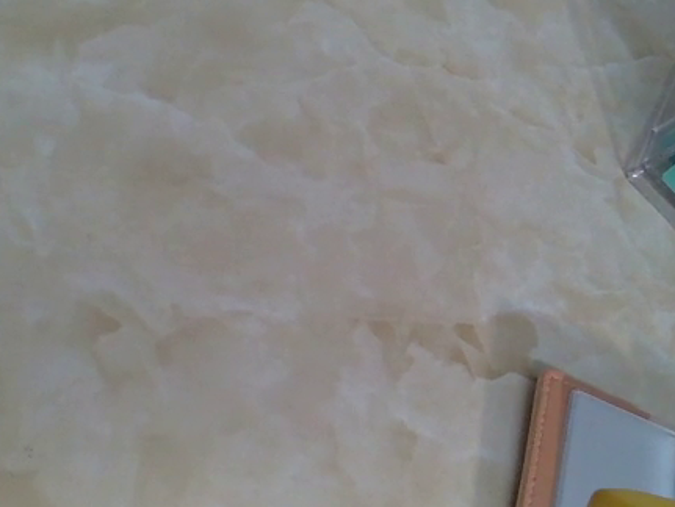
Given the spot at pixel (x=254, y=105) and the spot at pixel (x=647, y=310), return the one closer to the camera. spot at pixel (x=254, y=105)
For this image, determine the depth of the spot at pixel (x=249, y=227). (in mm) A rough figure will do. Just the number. 205
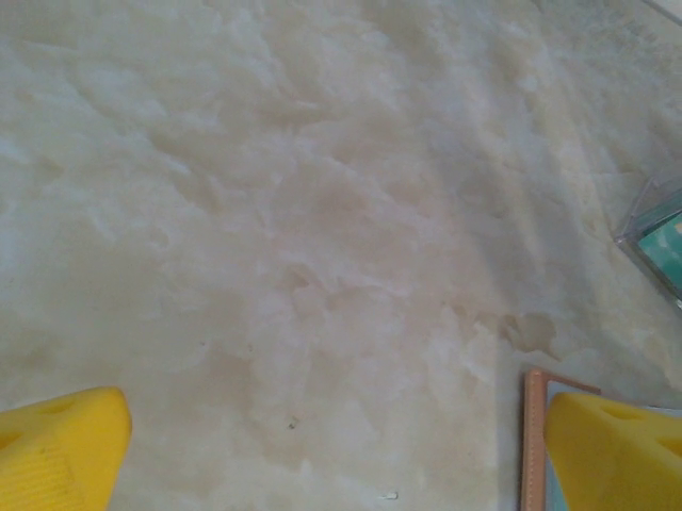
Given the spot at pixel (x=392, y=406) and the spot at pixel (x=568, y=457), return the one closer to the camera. spot at pixel (x=568, y=457)
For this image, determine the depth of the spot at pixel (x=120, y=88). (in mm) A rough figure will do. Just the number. 208
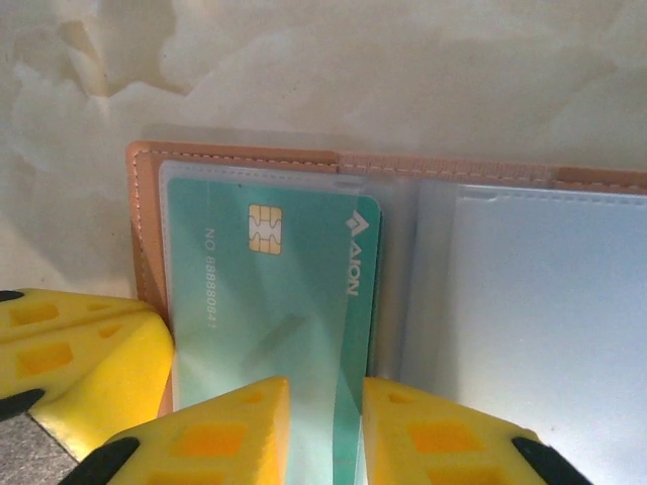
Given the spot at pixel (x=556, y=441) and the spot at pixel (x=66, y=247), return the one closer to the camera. spot at pixel (x=556, y=441)
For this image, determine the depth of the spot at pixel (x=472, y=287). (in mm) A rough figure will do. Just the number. 83
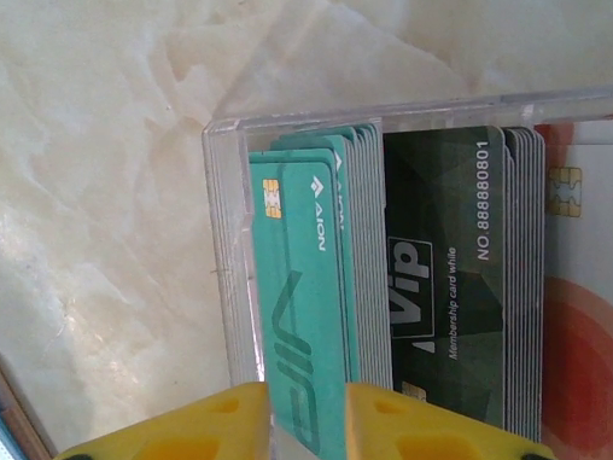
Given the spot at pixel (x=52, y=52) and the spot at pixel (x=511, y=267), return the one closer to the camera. spot at pixel (x=511, y=267)
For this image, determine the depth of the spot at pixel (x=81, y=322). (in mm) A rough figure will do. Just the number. 172
